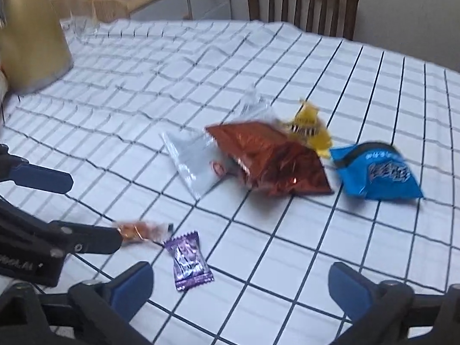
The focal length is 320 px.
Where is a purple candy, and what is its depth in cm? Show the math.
Position in the image: (190, 268)
Endpoints: (173, 265), (203, 255)
Size in the image = sqrt((203 - 173)^2 + (265 - 255)^2) = 32 px
Real size: about 2.4 cm
Distance = focal length * real size / size in the image = 320 * 2.4 / 32 = 24.0 cm
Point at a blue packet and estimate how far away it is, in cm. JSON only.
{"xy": [371, 169], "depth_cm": 25.0}
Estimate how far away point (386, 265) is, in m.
0.229
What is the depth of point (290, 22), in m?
1.095
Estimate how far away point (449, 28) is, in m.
0.853
